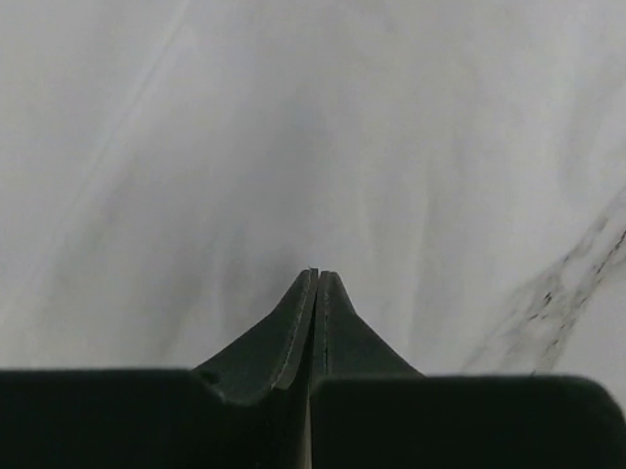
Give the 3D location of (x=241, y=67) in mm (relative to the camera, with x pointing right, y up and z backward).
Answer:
(-20, 48, -146)

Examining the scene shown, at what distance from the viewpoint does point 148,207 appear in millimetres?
159

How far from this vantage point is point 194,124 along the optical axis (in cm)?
15.1

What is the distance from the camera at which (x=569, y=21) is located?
14.5 centimetres

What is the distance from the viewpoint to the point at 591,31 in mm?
147

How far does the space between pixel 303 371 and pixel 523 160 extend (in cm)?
11.6

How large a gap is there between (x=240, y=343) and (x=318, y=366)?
17 millimetres

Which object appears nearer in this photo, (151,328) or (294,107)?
(294,107)

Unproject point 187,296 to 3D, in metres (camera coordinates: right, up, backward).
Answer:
(-0.041, -0.020, -0.171)

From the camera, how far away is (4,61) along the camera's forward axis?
142mm

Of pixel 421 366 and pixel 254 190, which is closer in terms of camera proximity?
pixel 254 190

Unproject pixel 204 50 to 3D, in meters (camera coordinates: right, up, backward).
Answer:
(-0.031, 0.052, -0.144)

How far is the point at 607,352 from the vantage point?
7.46 inches

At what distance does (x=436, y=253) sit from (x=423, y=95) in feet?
0.17

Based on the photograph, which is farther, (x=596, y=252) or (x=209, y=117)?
(x=596, y=252)

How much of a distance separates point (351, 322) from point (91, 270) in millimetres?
100

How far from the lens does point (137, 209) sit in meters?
0.16

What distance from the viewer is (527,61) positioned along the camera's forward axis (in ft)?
0.49

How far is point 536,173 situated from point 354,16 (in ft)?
0.25

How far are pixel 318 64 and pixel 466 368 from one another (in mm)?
120

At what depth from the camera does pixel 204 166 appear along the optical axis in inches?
6.12
